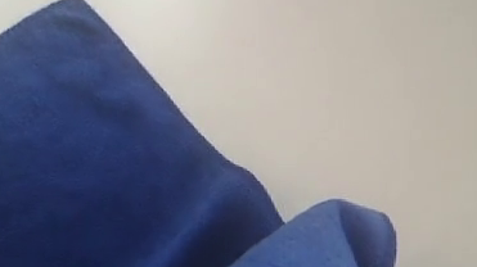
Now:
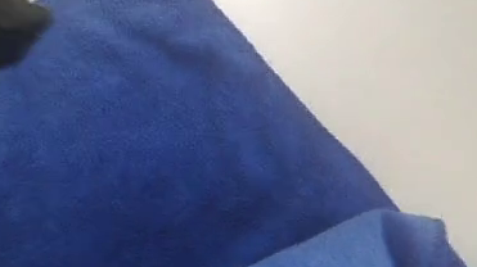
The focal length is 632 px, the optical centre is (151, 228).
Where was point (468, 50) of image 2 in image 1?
[338, 58]
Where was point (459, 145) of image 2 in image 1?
[334, 140]
